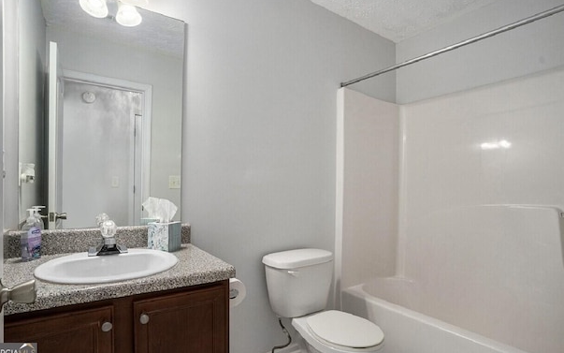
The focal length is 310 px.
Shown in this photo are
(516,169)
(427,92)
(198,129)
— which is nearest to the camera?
(198,129)

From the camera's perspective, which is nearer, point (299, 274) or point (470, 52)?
point (299, 274)

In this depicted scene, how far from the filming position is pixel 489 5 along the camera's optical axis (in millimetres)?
2185

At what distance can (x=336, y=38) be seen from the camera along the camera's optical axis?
7.58ft

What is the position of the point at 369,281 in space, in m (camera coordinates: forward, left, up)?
(2.37, -0.68, -0.81)

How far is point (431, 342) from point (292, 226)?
1.01 meters

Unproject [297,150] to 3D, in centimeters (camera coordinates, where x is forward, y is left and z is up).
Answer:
(210, -11, 18)

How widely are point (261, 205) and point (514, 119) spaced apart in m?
1.76

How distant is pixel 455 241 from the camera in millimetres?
2277

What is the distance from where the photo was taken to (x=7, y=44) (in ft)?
3.76

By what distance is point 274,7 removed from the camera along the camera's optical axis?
1987mm

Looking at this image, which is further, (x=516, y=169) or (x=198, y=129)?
(x=516, y=169)

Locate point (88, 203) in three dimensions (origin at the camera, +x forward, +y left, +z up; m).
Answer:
(1.42, 0.90, -0.13)

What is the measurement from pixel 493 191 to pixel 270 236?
5.12ft

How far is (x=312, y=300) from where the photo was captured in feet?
6.00

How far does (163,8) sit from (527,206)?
8.04 ft

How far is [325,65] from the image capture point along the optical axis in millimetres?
2243

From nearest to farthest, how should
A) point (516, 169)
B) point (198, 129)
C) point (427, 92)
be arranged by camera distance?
point (198, 129) < point (516, 169) < point (427, 92)

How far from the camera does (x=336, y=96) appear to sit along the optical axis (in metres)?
2.31

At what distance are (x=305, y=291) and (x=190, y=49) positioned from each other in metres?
1.52

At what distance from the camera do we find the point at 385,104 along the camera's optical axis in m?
2.57

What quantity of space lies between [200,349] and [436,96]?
2393 mm

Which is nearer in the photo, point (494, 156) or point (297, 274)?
point (297, 274)
